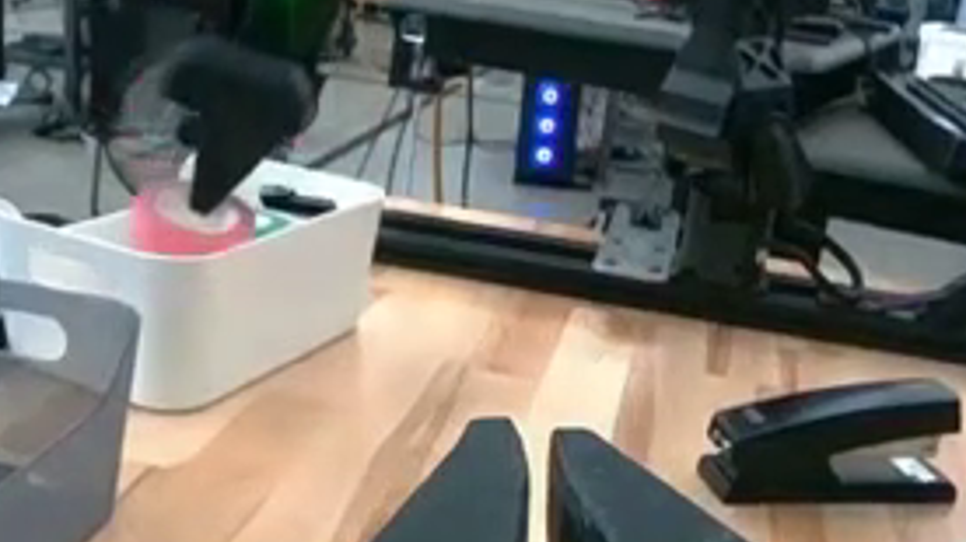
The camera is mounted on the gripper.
1. For a two-finger grasp, how wide is the dark stapler (cm)? Reply in plain English.
Around 5.4 cm, I'd say.
2. Give an estimate of the distance between the white bin at column 250, row 305 and the dark stapler at column 810, row 442. In cm, please. Reply in plain English.
Looks like 28.6 cm.
3. What distance separates the dark stapler from the camera (cm)? Reply in plain English.
Somewhere near 52.6 cm.
